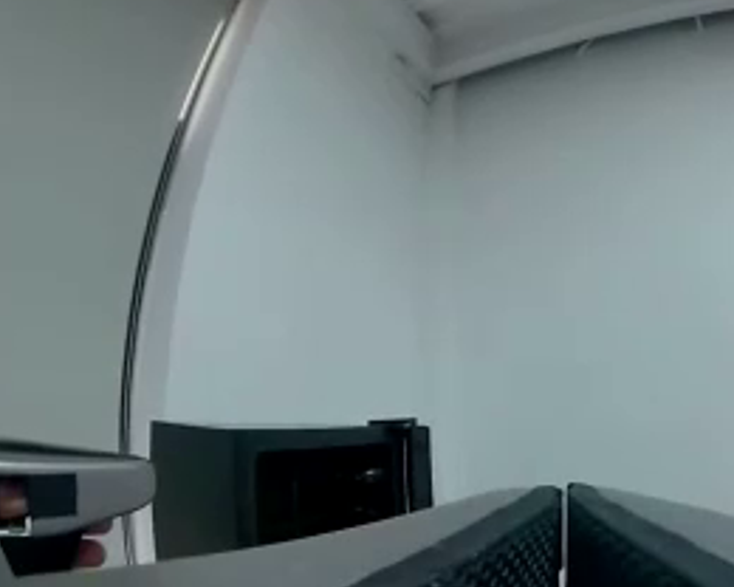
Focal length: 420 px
The photo places the spot at (215, 385) at a depth of 4 feet.
Along the camera's viewing axis, the spot at (430, 419) is 6 feet out.
Seen from the camera, the spot at (238, 40) lies at a depth of 5 feet.
Seen from the camera, the spot at (566, 159) lies at a depth of 5 feet.
Measured from the camera, the spot at (470, 334) is 6 feet away.
From the camera's viewpoint, the closer of the spot at (241, 55) and the spot at (323, 21) is the spot at (241, 55).
